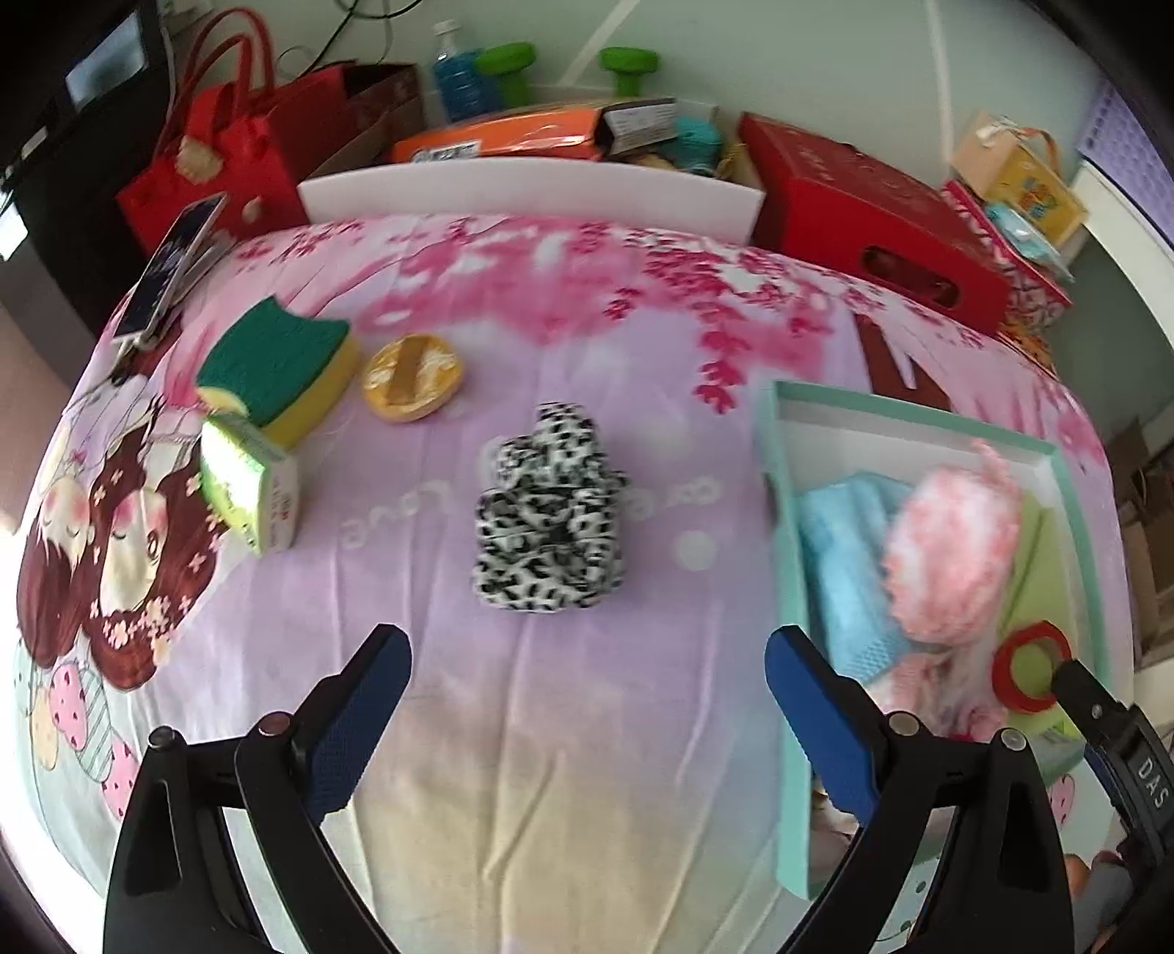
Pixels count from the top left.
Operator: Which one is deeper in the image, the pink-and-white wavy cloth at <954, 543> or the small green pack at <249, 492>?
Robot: small green pack
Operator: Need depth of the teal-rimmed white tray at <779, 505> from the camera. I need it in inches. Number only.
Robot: 7.1
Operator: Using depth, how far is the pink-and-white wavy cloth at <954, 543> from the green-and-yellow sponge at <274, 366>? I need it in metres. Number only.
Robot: 0.314
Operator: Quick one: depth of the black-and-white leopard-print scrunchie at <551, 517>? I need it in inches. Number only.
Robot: 6.7
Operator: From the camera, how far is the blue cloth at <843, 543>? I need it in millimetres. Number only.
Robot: 154
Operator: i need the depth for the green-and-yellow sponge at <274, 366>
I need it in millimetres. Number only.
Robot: 186
